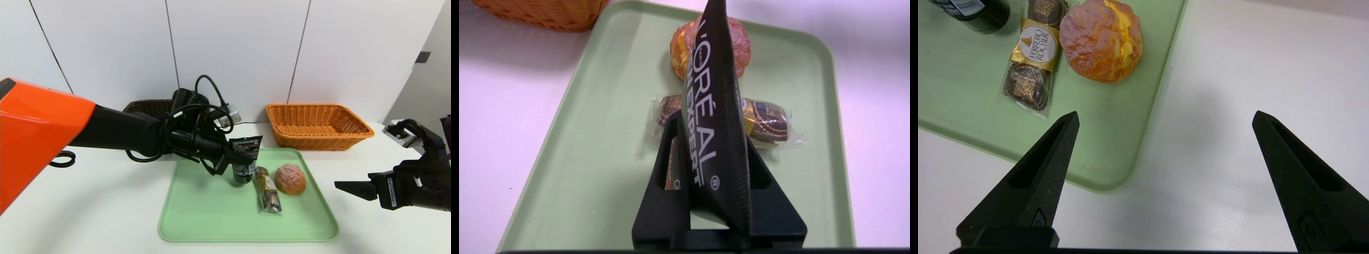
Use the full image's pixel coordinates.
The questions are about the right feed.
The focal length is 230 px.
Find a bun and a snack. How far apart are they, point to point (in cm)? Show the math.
Bun: at (1101, 40), depth ≈ 18.7 cm
Snack: at (1033, 60), depth ≈ 21.8 cm
Gap across the image ≈ 7.2 cm
Depth gap = 21.8 - 18.7 = 3.1 cm
Straight-line distance = √(gap across the image² + depth gap²) = √(7.2² + 3.1²) = 7.8 cm
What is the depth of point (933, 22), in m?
0.280
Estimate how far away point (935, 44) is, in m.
0.276
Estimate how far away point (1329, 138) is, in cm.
20.5
